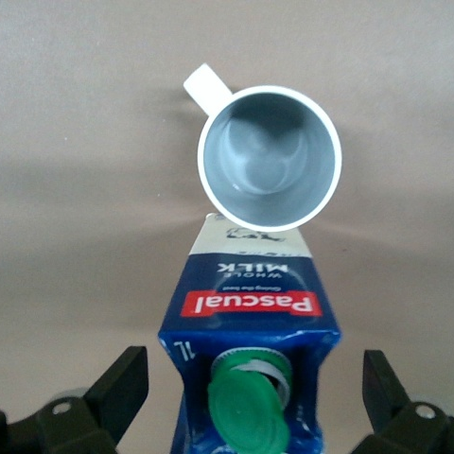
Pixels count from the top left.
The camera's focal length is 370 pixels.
What translation, sideways and vertical only, points the jaws at the cup?
A. right by 0.002 m, then up by 0.121 m
B. right by 0.002 m, then down by 0.121 m
=> A
What's the spacing between the jaw tips and the green cap?
A. 0.038 m
B. 0.021 m
C. 0.122 m
D. 0.068 m
=> A
Ignoring left-right and up-down, how far ahead of the fingers along the gripper's axis is the cup?
A. 0.319 m
B. 0.139 m
C. 0.092 m
D. 0.210 m
=> B
